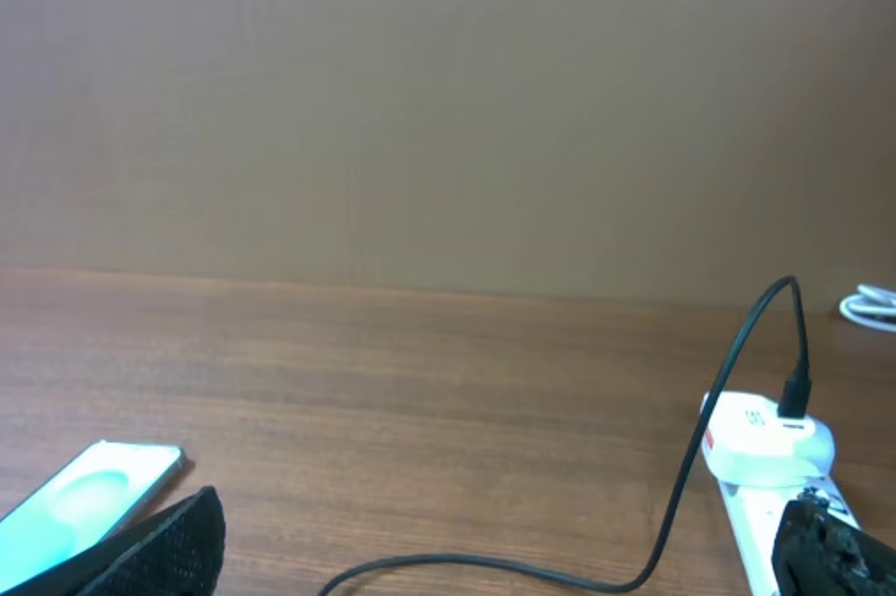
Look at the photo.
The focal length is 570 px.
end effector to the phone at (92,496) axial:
18.9 cm
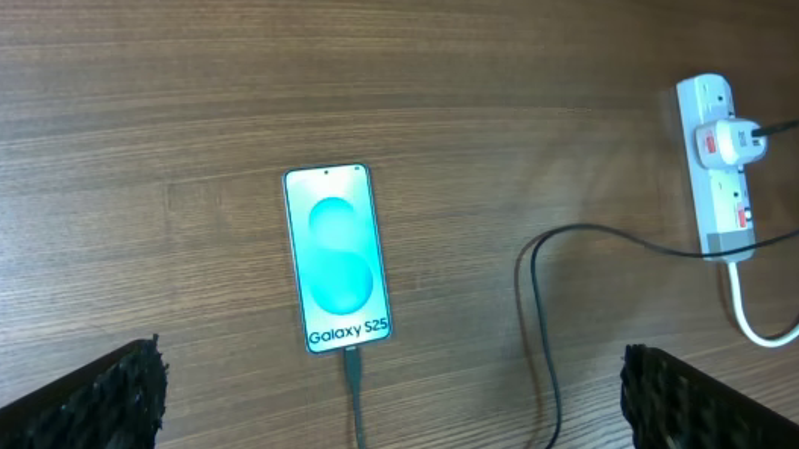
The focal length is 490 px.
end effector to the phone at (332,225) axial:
27.6 cm
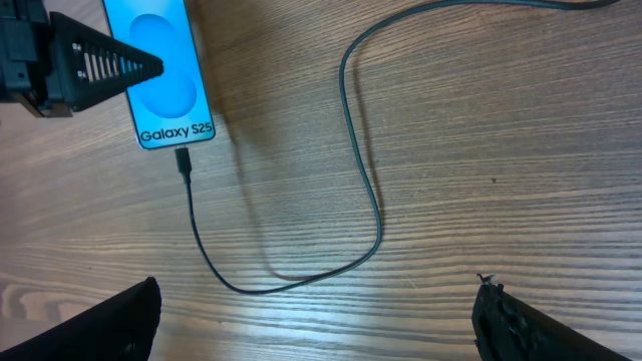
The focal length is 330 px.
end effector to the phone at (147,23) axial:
24.7 cm
